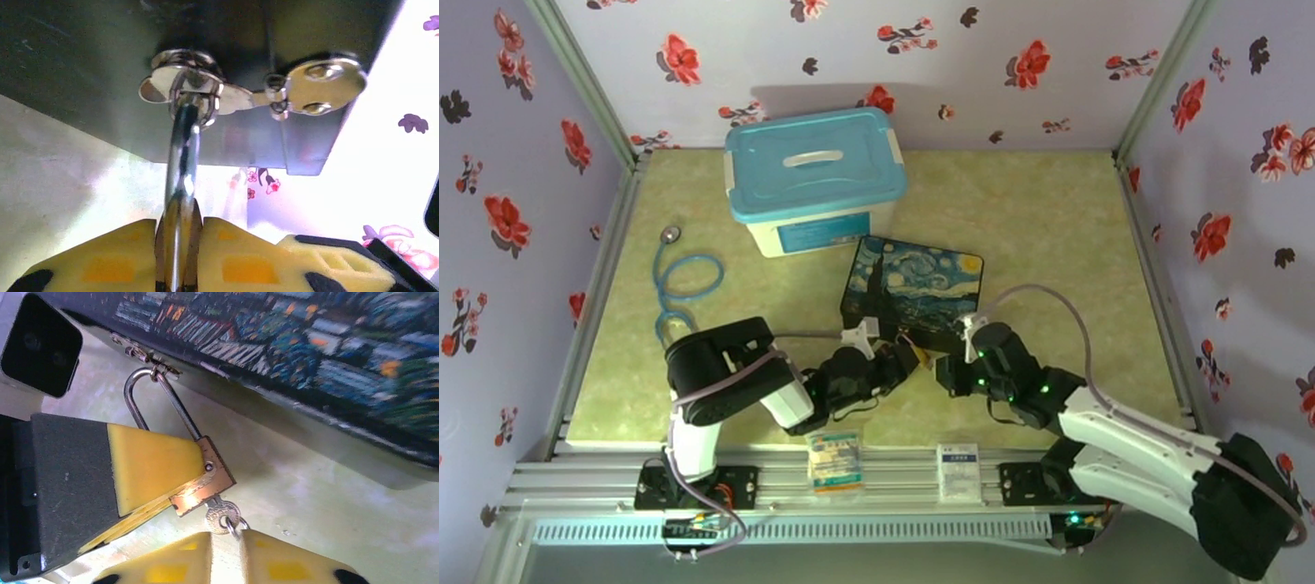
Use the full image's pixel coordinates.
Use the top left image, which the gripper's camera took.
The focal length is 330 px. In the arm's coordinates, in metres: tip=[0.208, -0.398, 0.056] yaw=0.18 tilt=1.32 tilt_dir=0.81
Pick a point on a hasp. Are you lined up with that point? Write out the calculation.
Hasp: pixel (189, 77)
Where the gripper would land, going straight down: (56, 206)
Gap right in the picture ~ -0.033 m (measured in the arm's xy plane; from this camera angle, the point appears right of the landing spot)
Gap up in the picture ~ 0.033 m
Picture right, in the arm's axes = (cos(yaw), sin(yaw)) = (cos(0.18), sin(0.18)) = (0.984, 0.179)
Picture up, in the arm's axes = (-sin(yaw), cos(yaw)) = (-0.179, 0.984)
Move = gap right * picture right + gap up * picture up = -0.033 * (0.984, 0.179) + 0.033 * (-0.179, 0.984) = (-0.038, 0.027) m
New position = tip + move = (0.208, -0.398) + (-0.038, 0.027) = (0.170, -0.371) m
Length of the move = sqrt((-0.038)**2 + 0.027**2) = 0.047 m
Lined up (within 0.02 m)? 0.047 >= 0.02, so no
